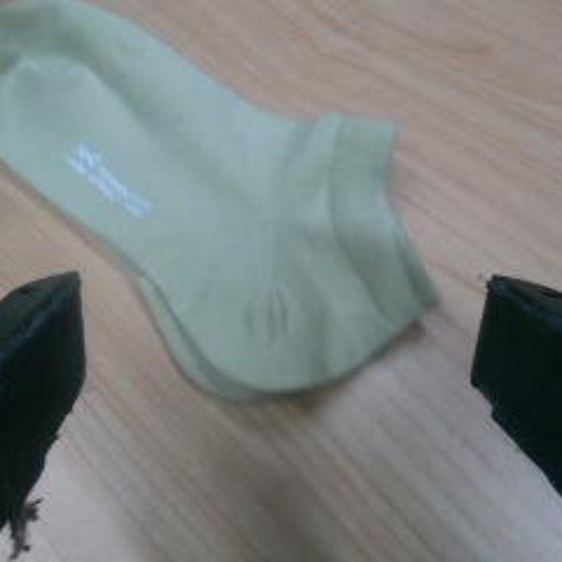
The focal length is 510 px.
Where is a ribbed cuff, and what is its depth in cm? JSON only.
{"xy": [371, 211], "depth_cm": 15.4}
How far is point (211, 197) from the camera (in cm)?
17.4
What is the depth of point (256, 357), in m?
0.140
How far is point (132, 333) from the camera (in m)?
0.157
